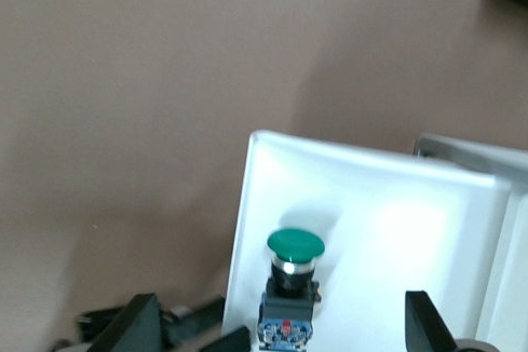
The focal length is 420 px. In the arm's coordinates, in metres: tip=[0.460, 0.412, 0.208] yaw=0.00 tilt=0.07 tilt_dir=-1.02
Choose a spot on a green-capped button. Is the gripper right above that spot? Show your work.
Green-capped button: at (296, 245)
Spot straight below the gripper: (285, 200)
Offset right in the picture ~ 0.007 m
Offset up in the picture ~ -0.023 m
Picture right, in the arm's axes = (cos(yaw), sin(yaw)) = (cos(0.00), sin(0.00)) = (1.000, 0.000)
Picture up, in the arm's axes = (-sin(yaw), cos(yaw)) = (0.000, 1.000)
Move = offset right * picture right + offset up * picture up = 0.007 * (1.000, 0.000) + (-0.023) * (0.000, 1.000) = (0.007, -0.023) m
Target = tip + move = (0.460, 0.412) + (0.007, -0.023) = (0.467, 0.389) m
Distance to move = sqrt(0.007**2 + (-0.023)**2) = 0.024 m
Lined up (within 0.02 m)? 0.024 >= 0.02, so no
